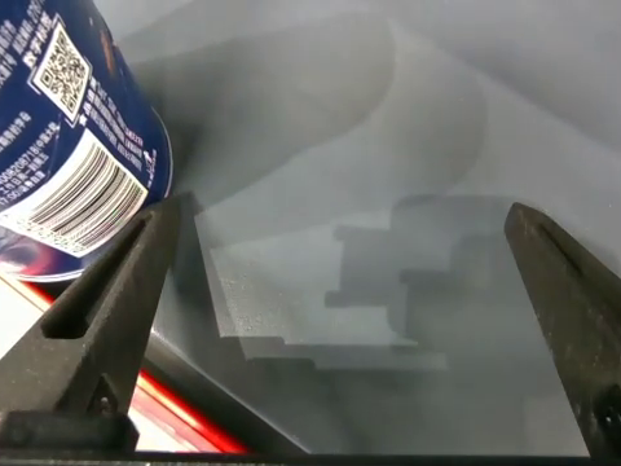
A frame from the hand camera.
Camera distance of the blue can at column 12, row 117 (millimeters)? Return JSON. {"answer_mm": 74}
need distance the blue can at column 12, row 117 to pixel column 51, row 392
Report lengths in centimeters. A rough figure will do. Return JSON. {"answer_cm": 5}
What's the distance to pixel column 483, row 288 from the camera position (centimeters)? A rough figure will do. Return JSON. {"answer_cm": 13}
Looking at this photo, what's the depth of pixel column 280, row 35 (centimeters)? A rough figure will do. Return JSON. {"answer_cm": 15}
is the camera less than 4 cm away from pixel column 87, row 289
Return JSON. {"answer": false}
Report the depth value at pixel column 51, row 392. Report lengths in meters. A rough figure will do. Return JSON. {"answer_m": 0.06}
